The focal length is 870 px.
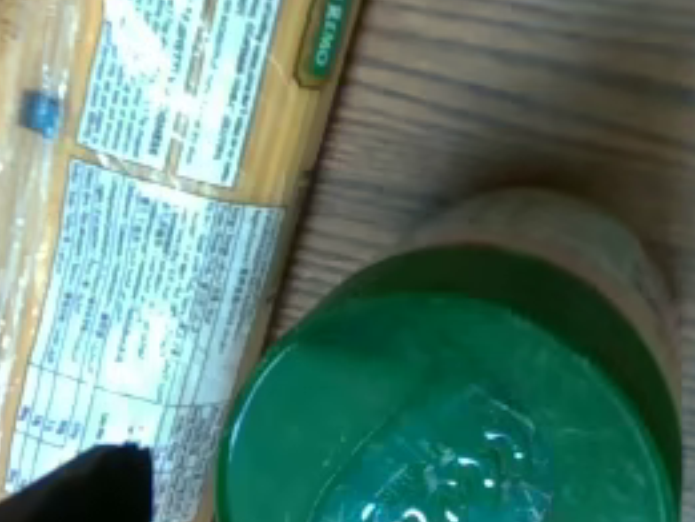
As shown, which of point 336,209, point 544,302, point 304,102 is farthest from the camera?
point 336,209

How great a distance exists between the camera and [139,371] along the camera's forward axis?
0.198m

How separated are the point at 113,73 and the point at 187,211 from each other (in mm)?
31

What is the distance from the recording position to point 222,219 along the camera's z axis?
0.186 metres

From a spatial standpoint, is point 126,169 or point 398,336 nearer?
point 398,336

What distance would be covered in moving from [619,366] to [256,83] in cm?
9.8

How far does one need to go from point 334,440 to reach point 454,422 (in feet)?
0.056

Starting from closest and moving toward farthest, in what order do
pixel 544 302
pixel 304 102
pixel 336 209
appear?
pixel 544 302
pixel 304 102
pixel 336 209

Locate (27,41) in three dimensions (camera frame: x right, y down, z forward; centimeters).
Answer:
(-6.3, -4.5, 18.4)

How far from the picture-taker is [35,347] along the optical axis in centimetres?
20.2

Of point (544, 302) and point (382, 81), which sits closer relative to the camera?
point (544, 302)

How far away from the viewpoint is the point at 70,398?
0.202 metres

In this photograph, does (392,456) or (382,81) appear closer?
(392,456)

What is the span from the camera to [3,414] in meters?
0.209

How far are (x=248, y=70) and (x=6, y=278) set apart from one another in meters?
0.070

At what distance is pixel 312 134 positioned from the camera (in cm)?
19.0

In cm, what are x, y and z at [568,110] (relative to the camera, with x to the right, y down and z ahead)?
(4.8, -3.3, 18.1)

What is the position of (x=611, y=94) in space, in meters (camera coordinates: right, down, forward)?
(0.056, -0.036, 0.177)

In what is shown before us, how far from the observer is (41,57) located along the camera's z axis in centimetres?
18.3

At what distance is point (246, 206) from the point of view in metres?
0.187

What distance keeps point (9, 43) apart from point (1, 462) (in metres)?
0.092

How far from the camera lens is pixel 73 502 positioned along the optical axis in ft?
0.290
